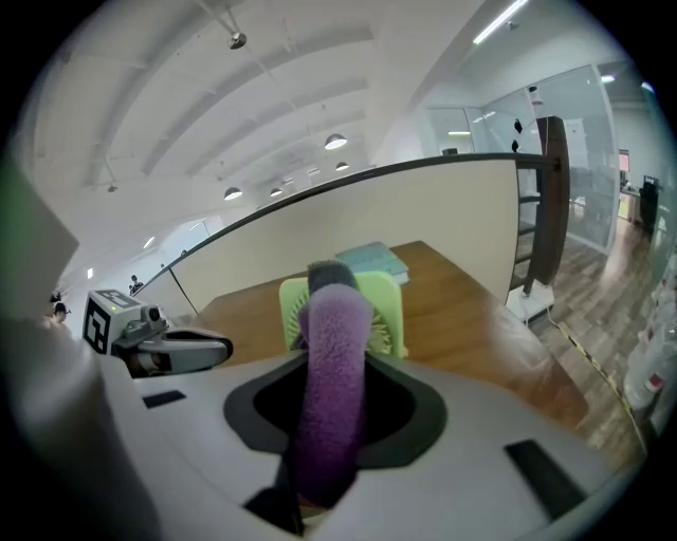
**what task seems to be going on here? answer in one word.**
cleaning

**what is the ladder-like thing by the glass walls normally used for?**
something like that is normally used for climbing up to reach higher places.

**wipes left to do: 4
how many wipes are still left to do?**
4 wipes

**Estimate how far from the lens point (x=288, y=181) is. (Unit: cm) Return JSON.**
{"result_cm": 544.8}

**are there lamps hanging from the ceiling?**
yes, there are

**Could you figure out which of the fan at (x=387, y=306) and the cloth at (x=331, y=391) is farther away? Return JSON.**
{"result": "fan"}

